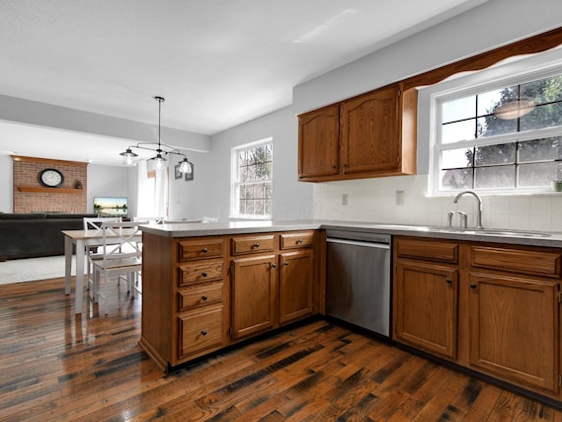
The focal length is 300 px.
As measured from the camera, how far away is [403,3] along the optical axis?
2.07m

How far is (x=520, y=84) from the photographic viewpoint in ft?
7.32

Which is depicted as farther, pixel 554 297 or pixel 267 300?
pixel 267 300

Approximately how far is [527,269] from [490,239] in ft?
0.73

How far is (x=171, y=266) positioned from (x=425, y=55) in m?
2.43

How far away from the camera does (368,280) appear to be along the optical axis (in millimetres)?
2313

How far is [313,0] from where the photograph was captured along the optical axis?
207 cm

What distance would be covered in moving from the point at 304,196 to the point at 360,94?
1.49 m

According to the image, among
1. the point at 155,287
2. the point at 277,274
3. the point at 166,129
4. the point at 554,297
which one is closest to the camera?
the point at 554,297

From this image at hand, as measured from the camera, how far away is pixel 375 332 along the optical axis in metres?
2.29

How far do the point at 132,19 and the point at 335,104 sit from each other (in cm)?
188

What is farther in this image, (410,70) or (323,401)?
(410,70)

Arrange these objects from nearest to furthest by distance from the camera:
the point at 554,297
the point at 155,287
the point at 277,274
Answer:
the point at 554,297 → the point at 155,287 → the point at 277,274

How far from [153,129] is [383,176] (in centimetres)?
425

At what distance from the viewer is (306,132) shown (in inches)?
131

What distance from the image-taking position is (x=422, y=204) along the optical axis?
2658mm

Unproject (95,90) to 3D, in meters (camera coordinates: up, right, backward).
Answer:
(1.51, -2.32, -3.75)

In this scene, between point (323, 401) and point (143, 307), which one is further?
point (143, 307)

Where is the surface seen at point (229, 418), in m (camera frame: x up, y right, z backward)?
(-0.99, -0.25, -1.43)

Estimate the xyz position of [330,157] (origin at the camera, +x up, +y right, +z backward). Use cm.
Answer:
(54, 50, -305)

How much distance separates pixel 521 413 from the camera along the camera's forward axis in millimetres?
1490

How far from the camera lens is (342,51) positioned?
2747 millimetres

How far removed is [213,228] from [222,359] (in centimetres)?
88
